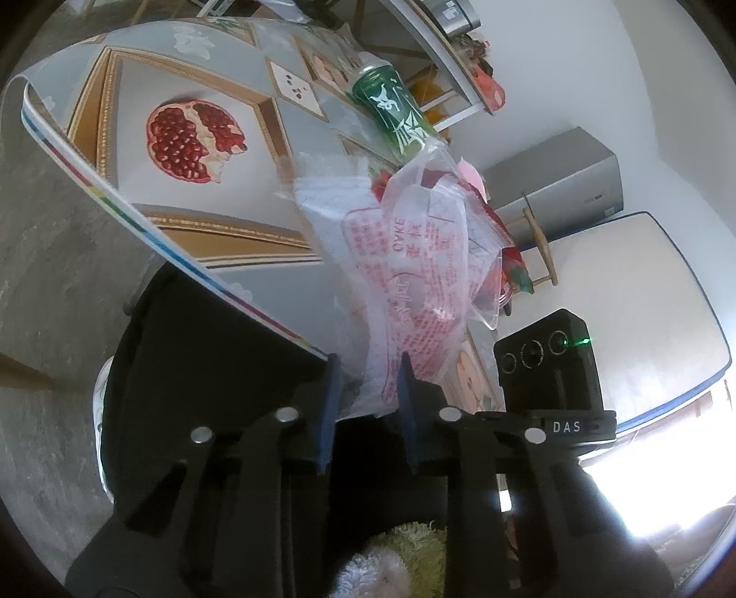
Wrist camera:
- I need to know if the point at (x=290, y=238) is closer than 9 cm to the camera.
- Nope
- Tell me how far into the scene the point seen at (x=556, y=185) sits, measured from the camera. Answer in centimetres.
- It's 163.2 cm away.
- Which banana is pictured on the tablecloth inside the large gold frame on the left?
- It isn't a banana but an opened pomegranate with red seeds.
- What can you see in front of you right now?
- Your black gripper is at a clear plastic bag with red printing, beside a table covered with a patterned cloth that has a green can on it.
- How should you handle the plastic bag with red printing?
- Grip it firmly but gently, since thin plastic can slip or tear.
